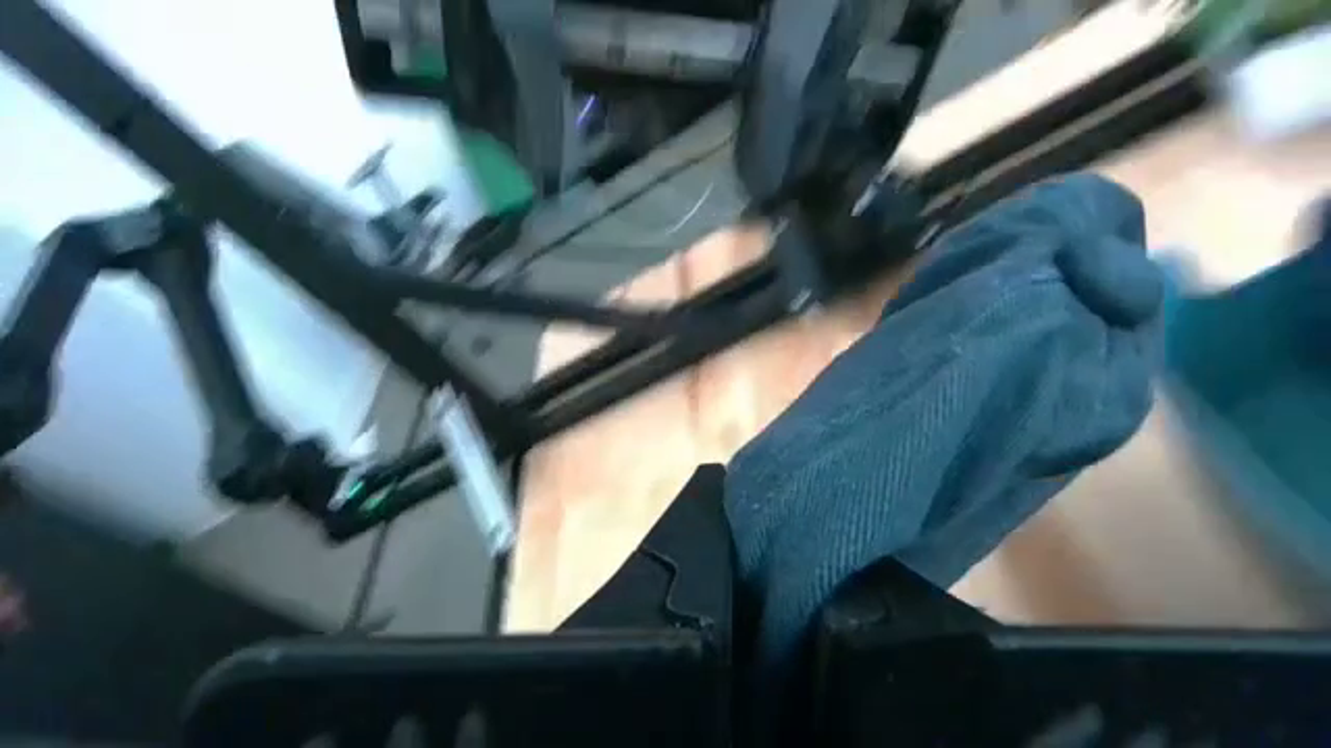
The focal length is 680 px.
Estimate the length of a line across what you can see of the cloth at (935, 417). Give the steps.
Physical size ≈ 3.2 cm
Opposite edges: (868, 335), (1020, 520)
Size in the image = √((1020 - 868)² + (520 - 335)²) = 239 px
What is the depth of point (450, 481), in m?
0.703
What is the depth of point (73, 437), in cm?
273.4
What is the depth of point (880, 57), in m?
0.217
